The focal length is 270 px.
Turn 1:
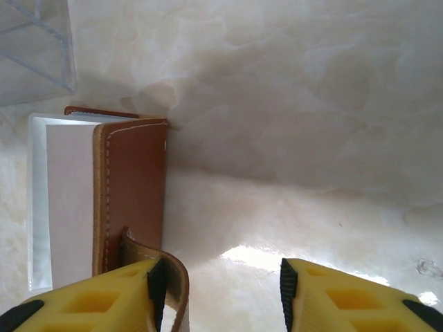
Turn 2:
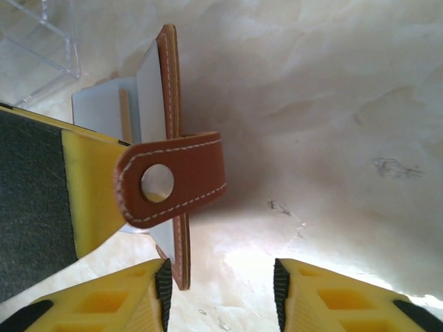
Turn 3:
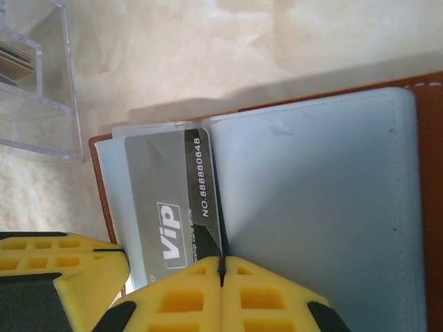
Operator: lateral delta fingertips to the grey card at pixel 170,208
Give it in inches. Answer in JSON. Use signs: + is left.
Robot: {"left_in": 0.8}
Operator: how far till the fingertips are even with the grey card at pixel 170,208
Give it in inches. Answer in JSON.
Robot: {"value_in": 0.8}
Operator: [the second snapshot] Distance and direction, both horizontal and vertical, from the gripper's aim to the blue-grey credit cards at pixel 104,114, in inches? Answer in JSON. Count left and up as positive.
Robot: {"left_in": 3.0, "up_in": 1.1}
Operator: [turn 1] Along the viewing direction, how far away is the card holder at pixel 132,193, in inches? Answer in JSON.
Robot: {"value_in": 4.7}
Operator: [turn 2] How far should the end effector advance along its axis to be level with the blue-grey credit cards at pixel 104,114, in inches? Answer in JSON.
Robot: {"value_in": 4.2}
